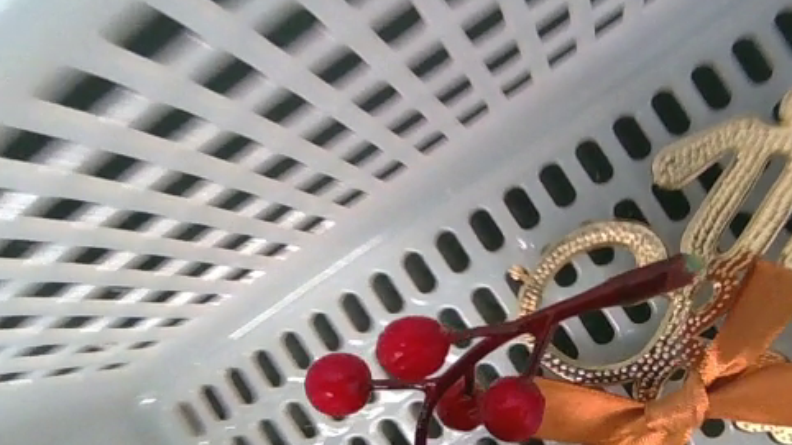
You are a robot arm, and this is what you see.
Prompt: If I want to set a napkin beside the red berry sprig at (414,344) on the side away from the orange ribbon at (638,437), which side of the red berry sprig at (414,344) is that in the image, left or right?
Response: Left.

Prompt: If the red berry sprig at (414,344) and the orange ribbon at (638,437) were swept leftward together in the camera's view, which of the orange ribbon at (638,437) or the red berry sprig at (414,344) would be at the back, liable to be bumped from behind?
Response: The orange ribbon.

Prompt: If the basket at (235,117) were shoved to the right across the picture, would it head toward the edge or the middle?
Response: The middle.

